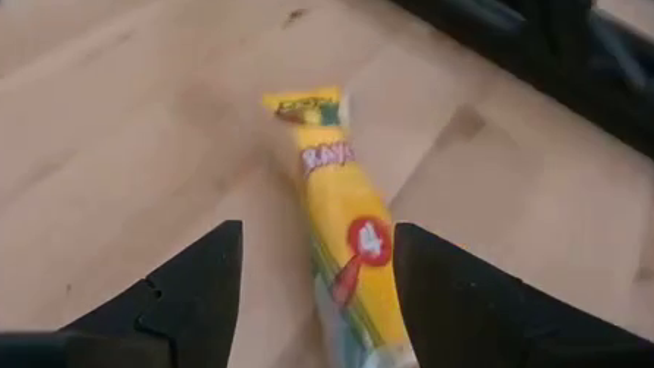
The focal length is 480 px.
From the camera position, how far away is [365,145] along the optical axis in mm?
192

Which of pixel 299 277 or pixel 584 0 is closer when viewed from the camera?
pixel 299 277

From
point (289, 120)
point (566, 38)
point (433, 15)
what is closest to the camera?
point (289, 120)

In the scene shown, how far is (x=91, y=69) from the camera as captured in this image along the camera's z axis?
0.17 meters

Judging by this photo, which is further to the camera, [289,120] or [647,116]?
[647,116]

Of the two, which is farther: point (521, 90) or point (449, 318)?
point (521, 90)

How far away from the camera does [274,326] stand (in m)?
0.14

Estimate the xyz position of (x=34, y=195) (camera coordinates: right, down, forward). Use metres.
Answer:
(-0.091, 0.004, 0.140)

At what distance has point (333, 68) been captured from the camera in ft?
0.70

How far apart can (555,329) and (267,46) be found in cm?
17.5

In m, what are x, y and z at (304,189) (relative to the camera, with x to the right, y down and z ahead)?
(-0.007, 0.002, 0.144)

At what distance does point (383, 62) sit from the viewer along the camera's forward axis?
0.23 metres

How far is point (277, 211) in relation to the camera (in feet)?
0.54

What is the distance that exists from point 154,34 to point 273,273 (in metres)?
0.12

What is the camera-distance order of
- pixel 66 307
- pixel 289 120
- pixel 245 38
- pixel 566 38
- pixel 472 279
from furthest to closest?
pixel 566 38 > pixel 245 38 > pixel 289 120 > pixel 66 307 > pixel 472 279

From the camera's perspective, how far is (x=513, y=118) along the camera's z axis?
0.751ft

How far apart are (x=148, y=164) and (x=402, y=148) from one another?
0.328 ft

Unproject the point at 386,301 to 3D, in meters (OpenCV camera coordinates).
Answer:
(0.015, 0.031, 0.131)

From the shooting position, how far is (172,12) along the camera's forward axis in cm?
20.5

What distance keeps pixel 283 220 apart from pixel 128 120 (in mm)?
67

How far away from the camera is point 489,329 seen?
0.07m

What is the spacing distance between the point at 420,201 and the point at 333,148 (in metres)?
0.05

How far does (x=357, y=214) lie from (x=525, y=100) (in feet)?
0.47
